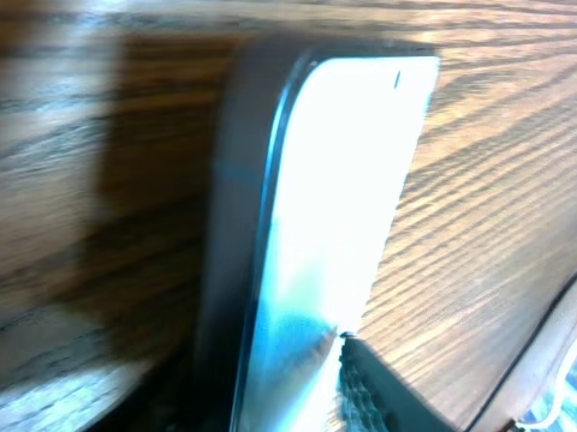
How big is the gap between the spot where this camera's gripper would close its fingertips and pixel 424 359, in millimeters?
144

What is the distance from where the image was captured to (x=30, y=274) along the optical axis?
0.066 metres

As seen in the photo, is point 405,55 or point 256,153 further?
point 405,55

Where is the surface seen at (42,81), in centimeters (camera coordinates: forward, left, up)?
(5.5, 3.5, 1.9)

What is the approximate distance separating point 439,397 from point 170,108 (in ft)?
0.890

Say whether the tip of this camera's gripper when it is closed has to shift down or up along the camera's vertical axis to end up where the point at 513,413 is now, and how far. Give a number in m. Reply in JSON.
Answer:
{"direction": "down", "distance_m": 0.237}

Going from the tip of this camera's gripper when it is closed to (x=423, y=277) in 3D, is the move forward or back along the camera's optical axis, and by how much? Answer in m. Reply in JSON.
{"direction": "forward", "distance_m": 0.064}

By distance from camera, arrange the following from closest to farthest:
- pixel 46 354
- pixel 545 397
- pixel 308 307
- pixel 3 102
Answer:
pixel 3 102
pixel 46 354
pixel 308 307
pixel 545 397

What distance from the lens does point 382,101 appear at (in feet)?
0.276

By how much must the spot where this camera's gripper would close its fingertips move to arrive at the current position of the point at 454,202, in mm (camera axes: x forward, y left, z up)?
(50, -65, 39)

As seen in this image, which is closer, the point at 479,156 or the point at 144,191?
the point at 144,191

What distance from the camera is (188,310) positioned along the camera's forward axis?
0.300ft

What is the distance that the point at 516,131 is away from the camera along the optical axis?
148mm

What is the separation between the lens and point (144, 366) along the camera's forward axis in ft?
0.301

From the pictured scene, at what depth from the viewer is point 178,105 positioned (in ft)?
0.223

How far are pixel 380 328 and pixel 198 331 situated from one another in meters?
0.089

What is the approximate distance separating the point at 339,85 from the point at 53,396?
0.086 m

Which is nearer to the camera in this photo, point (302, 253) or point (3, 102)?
point (3, 102)

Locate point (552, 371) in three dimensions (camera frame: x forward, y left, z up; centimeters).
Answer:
(56.4, -37.8, -22.3)

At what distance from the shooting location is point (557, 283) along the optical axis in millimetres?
311

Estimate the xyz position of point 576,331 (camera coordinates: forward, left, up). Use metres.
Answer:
(0.509, -0.372, -0.150)

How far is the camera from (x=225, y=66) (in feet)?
0.229

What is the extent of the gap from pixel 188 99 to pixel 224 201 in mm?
20

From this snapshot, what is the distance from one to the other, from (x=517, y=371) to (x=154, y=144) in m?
0.445

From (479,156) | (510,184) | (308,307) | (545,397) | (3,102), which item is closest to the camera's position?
(3,102)

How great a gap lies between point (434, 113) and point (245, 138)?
68 mm

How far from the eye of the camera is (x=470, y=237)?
0.168 metres
